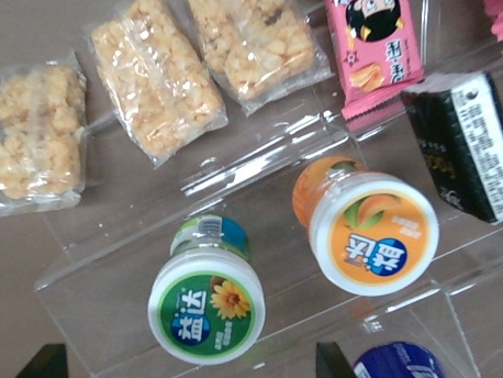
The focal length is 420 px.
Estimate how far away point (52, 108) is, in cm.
30.7
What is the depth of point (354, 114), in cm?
29.2
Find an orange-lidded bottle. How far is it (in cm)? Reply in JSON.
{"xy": [373, 237], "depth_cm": 18.5}
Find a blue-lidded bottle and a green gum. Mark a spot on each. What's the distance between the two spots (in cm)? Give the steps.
Blue-lidded bottle: pixel (410, 376), depth ~ 19.3 cm
Green gum: pixel (207, 306), depth ~ 19.4 cm
Difference in the image plane ~ 9.9 cm
Depth difference = 19.4 - 19.3 = 0.1 cm
Straight-line distance = sqrt(difference in the image plane**2 + depth difference**2) = sqrt(9.9**2 + 0.1**2) = 9.9 cm
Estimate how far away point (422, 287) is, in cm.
22.1
